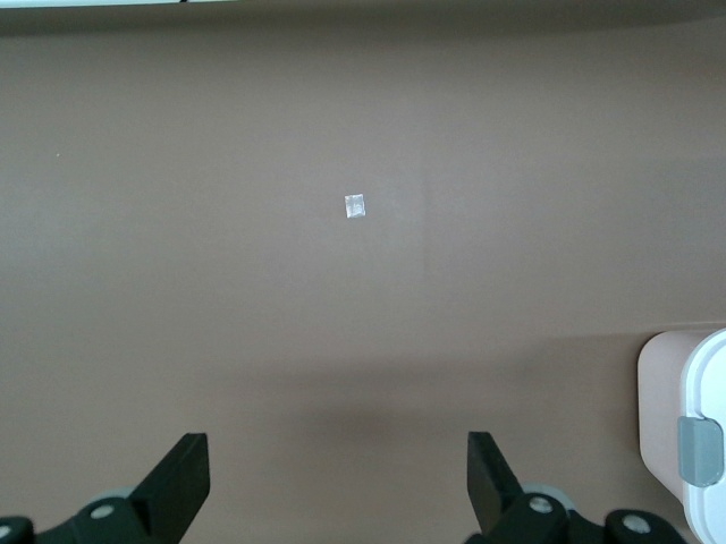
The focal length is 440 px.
end effector tip to the lid at (701, 424) distance:
428 millimeters
